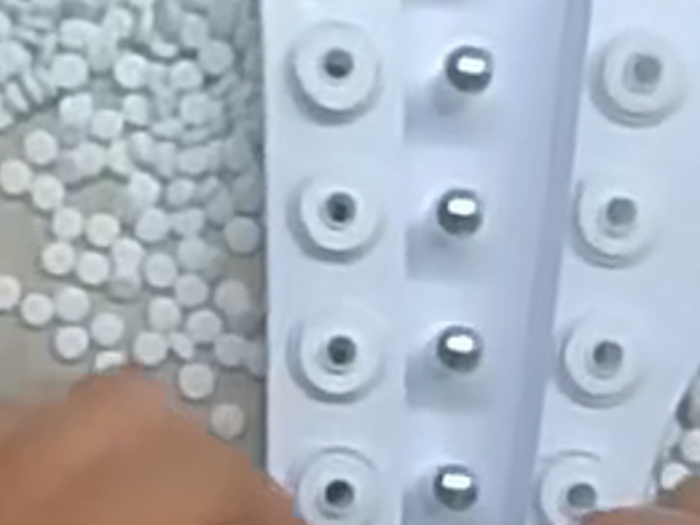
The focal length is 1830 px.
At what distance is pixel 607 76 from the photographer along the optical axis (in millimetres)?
361

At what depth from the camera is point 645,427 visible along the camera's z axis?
14.35 inches

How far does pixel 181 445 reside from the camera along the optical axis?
0.32m

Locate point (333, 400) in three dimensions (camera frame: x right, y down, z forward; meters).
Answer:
(-0.003, 0.027, 0.354)

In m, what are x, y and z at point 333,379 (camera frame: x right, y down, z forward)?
(-0.003, 0.023, 0.353)

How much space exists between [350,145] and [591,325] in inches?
2.32

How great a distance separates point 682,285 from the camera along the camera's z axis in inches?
14.43

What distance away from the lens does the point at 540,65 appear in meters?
0.38

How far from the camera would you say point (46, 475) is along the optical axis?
1.015 feet

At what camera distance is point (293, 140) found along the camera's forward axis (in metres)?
0.36

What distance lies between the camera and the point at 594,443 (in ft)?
1.19

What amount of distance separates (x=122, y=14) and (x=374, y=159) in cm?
6.8

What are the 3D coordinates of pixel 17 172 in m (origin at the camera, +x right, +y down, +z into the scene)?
(-0.070, -0.019, 0.385)

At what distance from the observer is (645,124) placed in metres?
0.36
